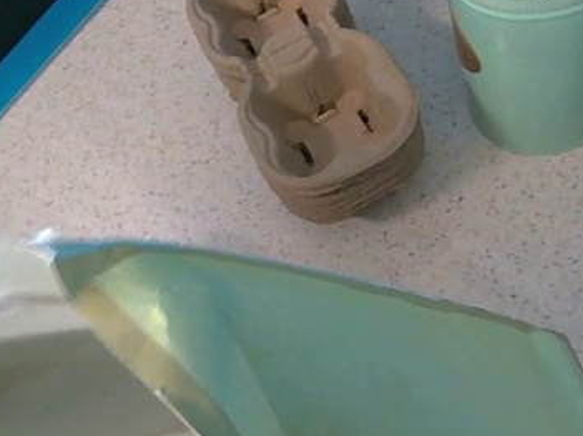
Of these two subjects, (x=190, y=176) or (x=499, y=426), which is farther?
(x=190, y=176)

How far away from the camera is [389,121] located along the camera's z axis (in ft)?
1.368

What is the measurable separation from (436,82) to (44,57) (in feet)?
1.374

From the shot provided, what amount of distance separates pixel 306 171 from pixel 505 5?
0.157m

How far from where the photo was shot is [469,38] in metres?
0.383

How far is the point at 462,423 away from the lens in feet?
0.418

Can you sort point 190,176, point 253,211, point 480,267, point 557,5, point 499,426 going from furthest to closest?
1. point 190,176
2. point 253,211
3. point 480,267
4. point 557,5
5. point 499,426

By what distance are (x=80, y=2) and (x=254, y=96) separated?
0.369 m

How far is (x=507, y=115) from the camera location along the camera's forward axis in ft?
1.381

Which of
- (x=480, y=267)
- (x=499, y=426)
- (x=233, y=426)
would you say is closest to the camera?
(x=233, y=426)

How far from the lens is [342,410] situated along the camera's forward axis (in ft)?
0.345

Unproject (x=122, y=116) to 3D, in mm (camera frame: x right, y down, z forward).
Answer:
(-154, -91, 606)

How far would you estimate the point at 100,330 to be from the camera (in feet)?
0.262

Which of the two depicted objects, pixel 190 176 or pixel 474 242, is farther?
pixel 190 176

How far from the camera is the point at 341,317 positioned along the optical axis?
0.381 ft

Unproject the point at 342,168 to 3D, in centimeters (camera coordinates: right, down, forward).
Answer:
(3.1, -2.9, 39.4)

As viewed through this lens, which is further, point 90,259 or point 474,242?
point 474,242

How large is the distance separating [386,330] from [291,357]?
0.092ft

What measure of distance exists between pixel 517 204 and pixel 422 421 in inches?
13.68

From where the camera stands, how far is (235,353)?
0.301 ft

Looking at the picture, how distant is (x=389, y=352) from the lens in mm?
121

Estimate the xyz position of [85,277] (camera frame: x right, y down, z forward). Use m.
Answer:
(-0.027, 0.008, 0.084)

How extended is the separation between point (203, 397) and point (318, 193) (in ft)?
1.065
